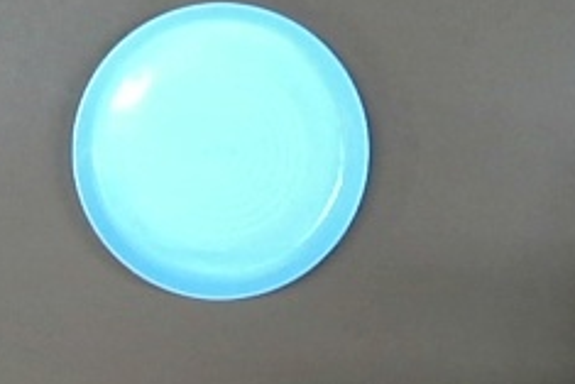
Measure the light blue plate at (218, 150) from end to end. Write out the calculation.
Real size ≈ 18.7 cm
Opposite edges: (221, 3), (221, 299)
Apparent size = 299 − 3 = 296 px
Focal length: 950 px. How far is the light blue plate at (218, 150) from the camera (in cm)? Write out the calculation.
Distance from the camera = focal length × real size ÷ apparent size = 950 × 18.7 ÷ 296 = 60.0 cm
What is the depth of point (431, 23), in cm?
60.8
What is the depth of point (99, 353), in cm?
62.3
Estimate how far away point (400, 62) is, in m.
0.610
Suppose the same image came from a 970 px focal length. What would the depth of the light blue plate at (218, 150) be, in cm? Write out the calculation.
Distance from the camera = focal length × real size ÷ apparent size = 970 × 18.7 ÷ 296 = 61.3 cm
